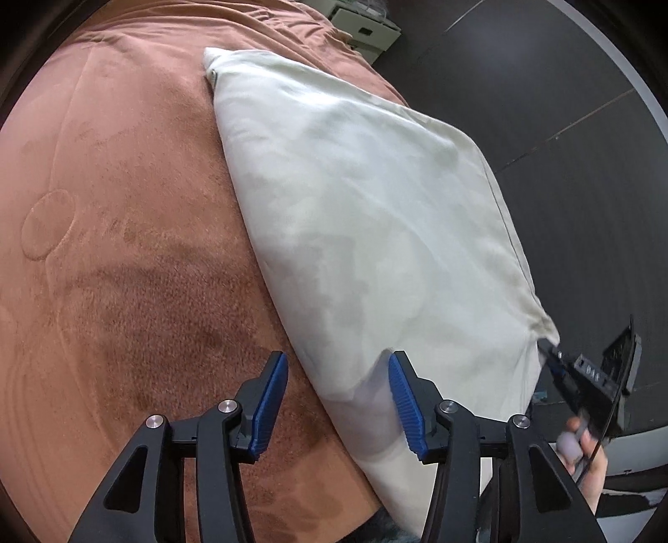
farther from camera (the surface at (134, 416) vs the large cream-white garment near (368, 209)) - The large cream-white garment near (368, 209)
depth at the surface at (244, 308) - 126 mm
the brown bedspread near (117, 251) depth estimate - 100 mm
measured depth of the surface at (517, 275) - 223 mm
